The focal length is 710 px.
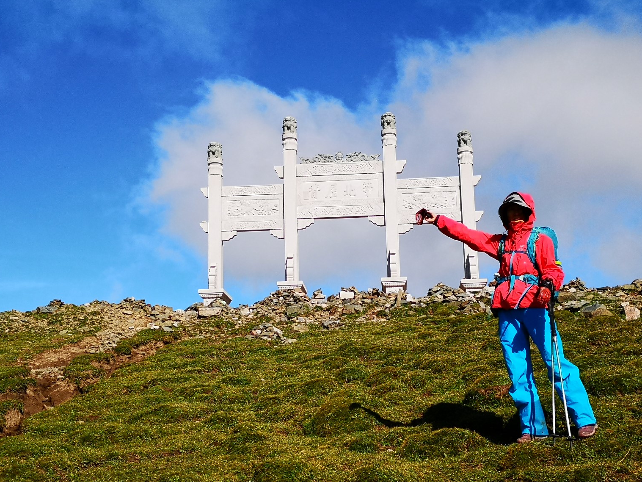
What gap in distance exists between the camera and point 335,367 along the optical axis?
65.3 feet

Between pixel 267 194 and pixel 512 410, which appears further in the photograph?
pixel 267 194

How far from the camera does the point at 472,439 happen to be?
39.5 feet

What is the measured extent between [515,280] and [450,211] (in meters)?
27.5

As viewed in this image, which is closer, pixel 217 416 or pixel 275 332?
pixel 217 416

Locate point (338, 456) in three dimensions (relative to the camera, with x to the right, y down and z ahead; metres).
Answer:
(0.30, 3.77, 12.29)

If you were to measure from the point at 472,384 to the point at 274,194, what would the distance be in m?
25.2

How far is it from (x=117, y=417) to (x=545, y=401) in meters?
9.80

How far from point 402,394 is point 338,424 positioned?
234cm

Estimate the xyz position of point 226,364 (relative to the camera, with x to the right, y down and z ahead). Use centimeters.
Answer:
(-291, 381, 2184)

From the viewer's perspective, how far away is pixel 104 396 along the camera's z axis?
748 inches

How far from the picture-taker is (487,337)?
21.1 meters

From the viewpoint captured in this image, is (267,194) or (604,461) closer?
(604,461)

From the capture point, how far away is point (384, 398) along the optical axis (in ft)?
51.8

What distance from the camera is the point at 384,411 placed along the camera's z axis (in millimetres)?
14835

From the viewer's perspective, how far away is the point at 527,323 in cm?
1105

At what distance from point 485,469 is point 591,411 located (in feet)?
6.28

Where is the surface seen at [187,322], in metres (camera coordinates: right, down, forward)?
(-5.95, 3.65, 31.55)

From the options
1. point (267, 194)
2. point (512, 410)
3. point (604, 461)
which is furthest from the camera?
point (267, 194)

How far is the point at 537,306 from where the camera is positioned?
35.8 feet

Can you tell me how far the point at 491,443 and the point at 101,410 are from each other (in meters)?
10.0

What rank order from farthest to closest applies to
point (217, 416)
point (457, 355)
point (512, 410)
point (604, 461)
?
point (457, 355), point (217, 416), point (512, 410), point (604, 461)

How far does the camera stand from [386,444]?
504 inches
